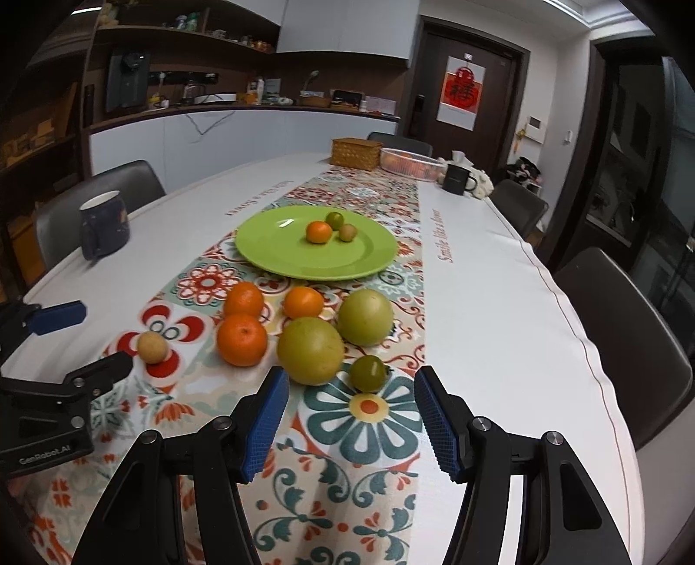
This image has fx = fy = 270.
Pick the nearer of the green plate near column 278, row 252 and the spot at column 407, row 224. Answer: The green plate near column 278, row 252.
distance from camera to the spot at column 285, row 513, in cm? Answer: 11.7cm.
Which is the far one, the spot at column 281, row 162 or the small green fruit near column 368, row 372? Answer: The spot at column 281, row 162.
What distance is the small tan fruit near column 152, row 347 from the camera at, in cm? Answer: 16.9cm.
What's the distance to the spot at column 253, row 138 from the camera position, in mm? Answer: 1446mm.
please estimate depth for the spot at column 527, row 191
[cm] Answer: 68.5cm.
